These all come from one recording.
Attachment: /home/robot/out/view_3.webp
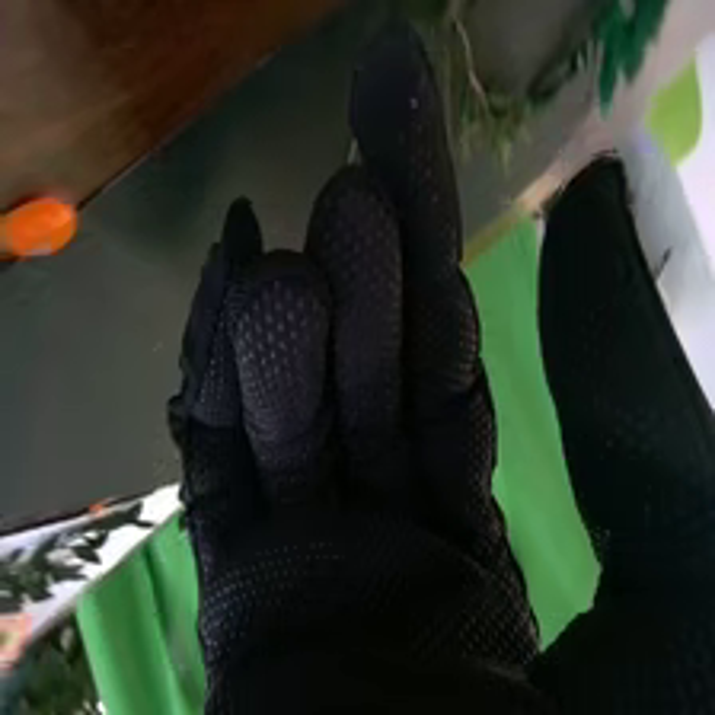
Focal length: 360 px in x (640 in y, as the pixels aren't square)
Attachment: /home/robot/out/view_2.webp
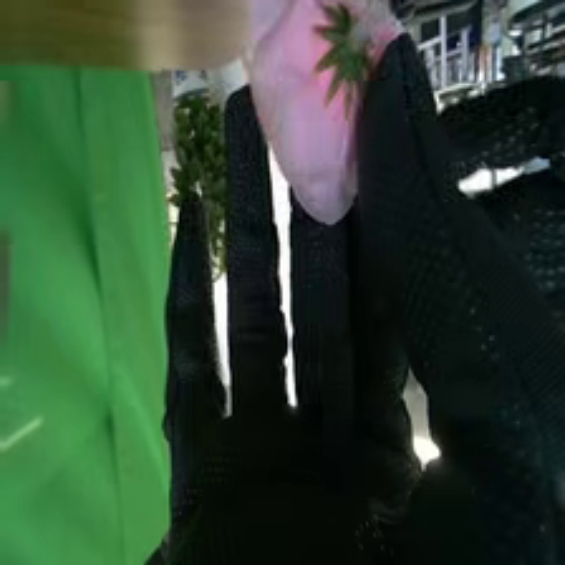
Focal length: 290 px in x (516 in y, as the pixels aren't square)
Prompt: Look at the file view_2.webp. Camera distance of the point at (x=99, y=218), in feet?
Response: 3.6 feet.

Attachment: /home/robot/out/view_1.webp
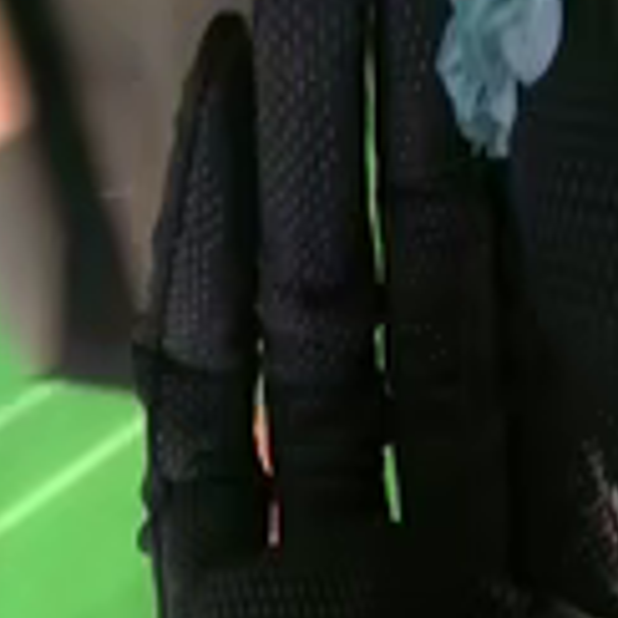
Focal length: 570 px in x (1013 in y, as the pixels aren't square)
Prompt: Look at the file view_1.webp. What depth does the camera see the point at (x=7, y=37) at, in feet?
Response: 2.3 feet.

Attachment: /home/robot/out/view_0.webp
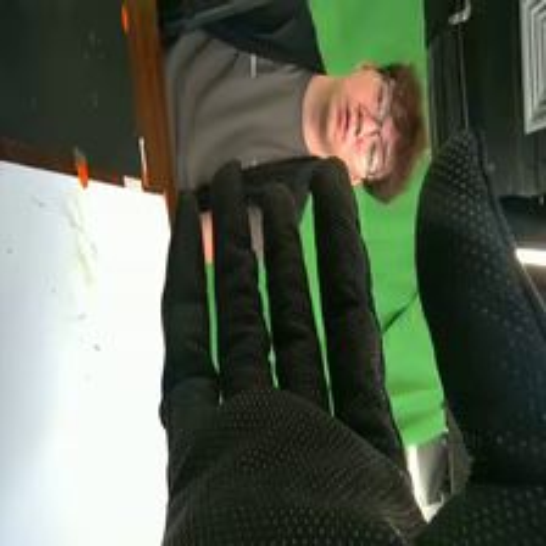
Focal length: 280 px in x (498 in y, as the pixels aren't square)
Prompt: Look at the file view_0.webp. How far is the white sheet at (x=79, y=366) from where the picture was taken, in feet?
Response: 0.7 feet.

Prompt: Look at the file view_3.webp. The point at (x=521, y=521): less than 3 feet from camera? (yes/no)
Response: No.

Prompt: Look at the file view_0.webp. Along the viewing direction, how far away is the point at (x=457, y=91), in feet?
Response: 7.9 feet.

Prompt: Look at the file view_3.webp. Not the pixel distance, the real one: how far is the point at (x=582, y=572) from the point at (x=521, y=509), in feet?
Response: 0.9 feet.

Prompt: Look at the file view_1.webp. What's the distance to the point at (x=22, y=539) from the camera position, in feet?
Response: 4.3 feet.

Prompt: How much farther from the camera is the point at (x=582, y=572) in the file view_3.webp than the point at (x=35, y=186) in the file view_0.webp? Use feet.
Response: 3.8 feet.

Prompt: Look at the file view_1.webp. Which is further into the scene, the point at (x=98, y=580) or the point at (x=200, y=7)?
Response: The point at (x=98, y=580).

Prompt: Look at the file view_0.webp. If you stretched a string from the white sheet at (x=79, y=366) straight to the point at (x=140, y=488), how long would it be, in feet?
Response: 0.3 feet.

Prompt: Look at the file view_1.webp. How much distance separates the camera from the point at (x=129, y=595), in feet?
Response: 4.6 feet.

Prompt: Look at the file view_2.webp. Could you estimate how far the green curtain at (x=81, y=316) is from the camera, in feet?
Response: 3.5 feet.

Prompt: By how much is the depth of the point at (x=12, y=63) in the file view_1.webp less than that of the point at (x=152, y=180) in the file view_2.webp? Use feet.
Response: 1.8 feet.

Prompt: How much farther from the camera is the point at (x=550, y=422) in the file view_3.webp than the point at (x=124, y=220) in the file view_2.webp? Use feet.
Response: 0.7 feet.

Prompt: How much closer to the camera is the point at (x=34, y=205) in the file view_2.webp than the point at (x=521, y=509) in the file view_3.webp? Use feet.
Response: 1.4 feet.

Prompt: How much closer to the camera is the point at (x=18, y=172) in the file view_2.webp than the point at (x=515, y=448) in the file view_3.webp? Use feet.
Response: 1.5 feet.

